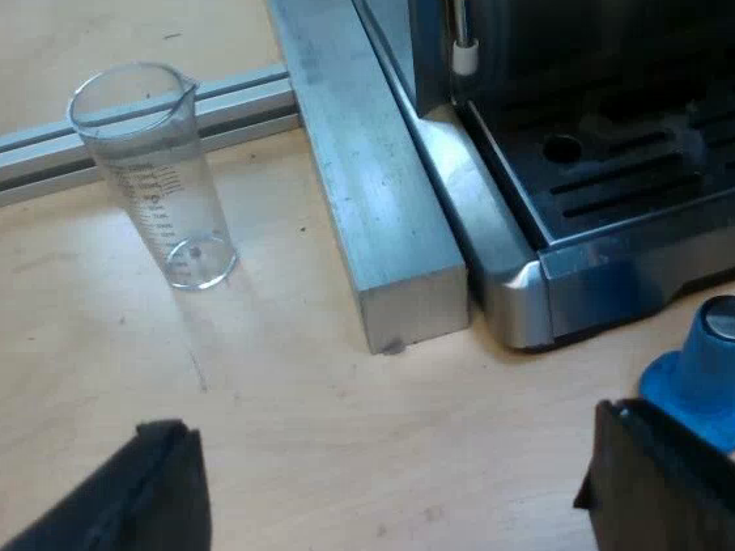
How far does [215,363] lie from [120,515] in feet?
1.102

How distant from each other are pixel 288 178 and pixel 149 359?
0.467 feet

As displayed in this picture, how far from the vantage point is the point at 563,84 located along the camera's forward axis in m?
0.423

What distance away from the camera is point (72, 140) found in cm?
50.5

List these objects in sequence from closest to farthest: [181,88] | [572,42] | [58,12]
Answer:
[181,88], [572,42], [58,12]

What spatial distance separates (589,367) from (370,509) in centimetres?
12.4

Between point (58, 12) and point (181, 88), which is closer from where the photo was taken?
point (181, 88)

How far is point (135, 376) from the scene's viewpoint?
0.414m

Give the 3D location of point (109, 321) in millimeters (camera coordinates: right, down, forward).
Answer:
(-142, 25, 440)

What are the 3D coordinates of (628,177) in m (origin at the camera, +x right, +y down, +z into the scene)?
(0.124, -0.046, 0.376)

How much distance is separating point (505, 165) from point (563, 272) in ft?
0.227

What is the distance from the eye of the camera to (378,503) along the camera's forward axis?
350 mm

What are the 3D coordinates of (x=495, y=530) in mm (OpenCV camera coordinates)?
(54, 108, 335)

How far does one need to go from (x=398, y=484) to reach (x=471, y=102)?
0.202m

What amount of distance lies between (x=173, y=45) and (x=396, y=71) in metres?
0.228

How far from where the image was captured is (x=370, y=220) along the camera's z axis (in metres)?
0.390

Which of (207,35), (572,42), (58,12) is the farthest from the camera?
(58,12)

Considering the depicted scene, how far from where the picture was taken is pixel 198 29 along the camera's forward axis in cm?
61.6

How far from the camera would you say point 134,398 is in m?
0.405

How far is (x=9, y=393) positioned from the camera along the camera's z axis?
41.8 cm

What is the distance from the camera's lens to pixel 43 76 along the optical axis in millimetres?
609

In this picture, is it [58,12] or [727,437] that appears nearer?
[727,437]

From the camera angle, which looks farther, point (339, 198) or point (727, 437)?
point (339, 198)
